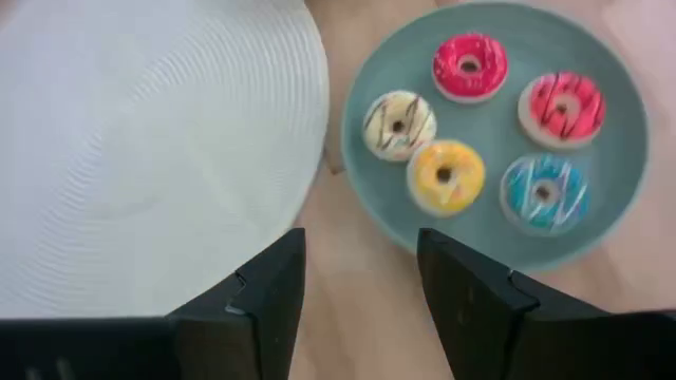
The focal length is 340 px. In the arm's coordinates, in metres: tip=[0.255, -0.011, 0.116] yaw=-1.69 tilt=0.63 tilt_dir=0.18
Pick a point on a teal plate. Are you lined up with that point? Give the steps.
Teal plate: pixel (602, 201)
Going straight down, the gripper lands at: (391, 262)
Offset right in the image ≈ 0.127 m
Offset up in the image ≈ 0.034 m
Image right, in the arm's axes = (cos(yaw), sin(yaw)) = (cos(-1.69), sin(-1.69)) = (-0.119, -0.993)
Image up, in the arm's axes = (-sin(yaw), cos(yaw)) = (0.993, -0.119)
Move = offset right × image right + offset up × image up = 0.127 × (-0.119, -0.993) + 0.034 × (0.993, -0.119) = (0.019, -0.130) m
Target = tip + move = (0.255, -0.011) + (0.019, -0.130) = (0.274, -0.141) m
Distance to move = √(0.019² + (-0.130)²) = 0.131 m
Lined up (within 0.02 m)? 0.131 ≥ 0.02, so no
